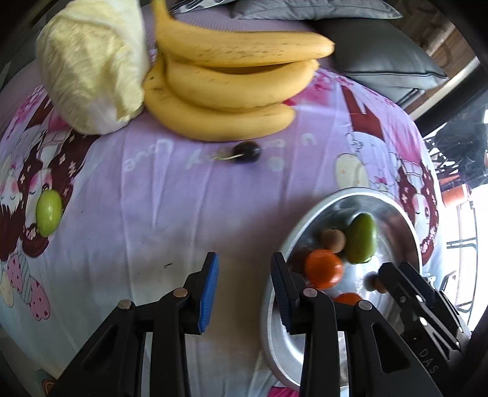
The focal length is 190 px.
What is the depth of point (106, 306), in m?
0.13
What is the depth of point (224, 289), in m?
0.15
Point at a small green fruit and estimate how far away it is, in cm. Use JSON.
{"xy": [361, 243], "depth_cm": 15.2}
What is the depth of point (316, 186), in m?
0.18
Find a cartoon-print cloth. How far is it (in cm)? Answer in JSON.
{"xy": [148, 200], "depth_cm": 15.7}
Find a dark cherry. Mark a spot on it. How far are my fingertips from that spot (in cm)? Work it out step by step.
Where the fingertips would meet: pixel (242, 258), depth ≈ 13.1 cm
Dark cherry: pixel (249, 149), depth ≈ 16.4 cm
Forward = object depth − fingertip depth = 16.4 − 13.1 = 3.3 cm
Right of the fingertips ≈ 0.6 cm
Down from the fingertips ≈ -9.0 cm
Straight-line distance = √(forward² + right² + down²) = √(3.3² + 0.6² + (-9.0)²) = 9.6 cm
